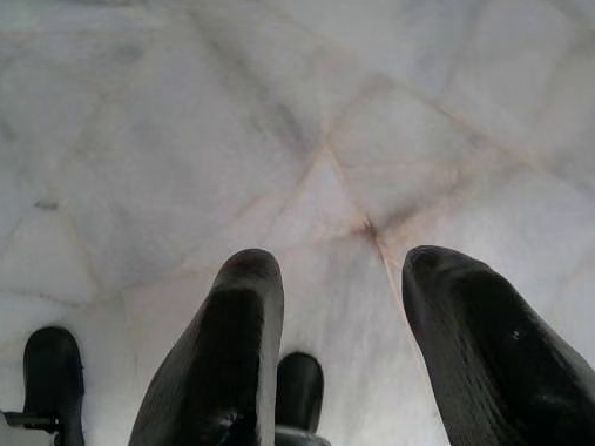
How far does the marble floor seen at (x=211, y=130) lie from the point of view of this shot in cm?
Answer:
Approx. 69.3 cm
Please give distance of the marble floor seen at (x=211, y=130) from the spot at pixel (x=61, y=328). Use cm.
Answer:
Approx. 34.3 cm
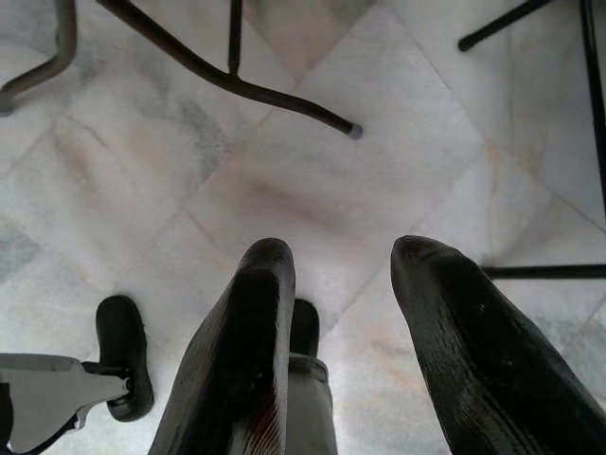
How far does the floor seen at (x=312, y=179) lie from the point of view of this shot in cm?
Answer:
Approx. 65.8 cm
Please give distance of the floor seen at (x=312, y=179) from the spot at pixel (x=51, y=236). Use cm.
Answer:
Approx. 45.3 cm
